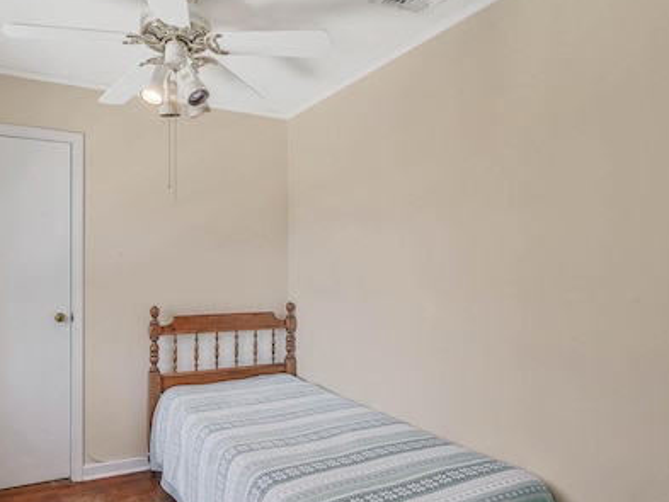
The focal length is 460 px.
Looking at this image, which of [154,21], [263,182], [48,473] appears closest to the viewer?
[154,21]

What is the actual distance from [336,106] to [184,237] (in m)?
1.34

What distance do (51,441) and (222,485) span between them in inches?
56.2

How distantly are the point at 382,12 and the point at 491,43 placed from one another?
0.50m

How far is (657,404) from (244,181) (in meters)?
2.60

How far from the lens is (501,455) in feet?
6.67

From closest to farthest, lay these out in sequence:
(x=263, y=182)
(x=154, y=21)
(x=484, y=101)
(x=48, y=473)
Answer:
(x=154, y=21)
(x=484, y=101)
(x=48, y=473)
(x=263, y=182)

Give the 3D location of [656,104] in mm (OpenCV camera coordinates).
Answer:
(972, -452, 1632)

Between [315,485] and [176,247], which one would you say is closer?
[315,485]

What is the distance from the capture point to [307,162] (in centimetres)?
335

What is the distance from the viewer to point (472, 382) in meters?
2.15

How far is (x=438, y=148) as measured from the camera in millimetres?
2332

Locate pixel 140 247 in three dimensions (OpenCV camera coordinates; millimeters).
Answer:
(-1301, -22, 2902)

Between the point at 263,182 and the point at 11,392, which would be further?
the point at 263,182

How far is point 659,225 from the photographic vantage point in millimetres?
1614

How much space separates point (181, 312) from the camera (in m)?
3.05

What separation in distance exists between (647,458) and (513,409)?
45cm

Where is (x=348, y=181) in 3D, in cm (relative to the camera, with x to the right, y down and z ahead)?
(6, -43, 294)

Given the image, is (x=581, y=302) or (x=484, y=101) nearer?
(x=581, y=302)

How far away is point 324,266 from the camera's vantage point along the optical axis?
317 cm

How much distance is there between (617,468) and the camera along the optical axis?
1.70 meters

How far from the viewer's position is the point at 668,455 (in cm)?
158

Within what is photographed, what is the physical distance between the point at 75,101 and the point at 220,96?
92 cm
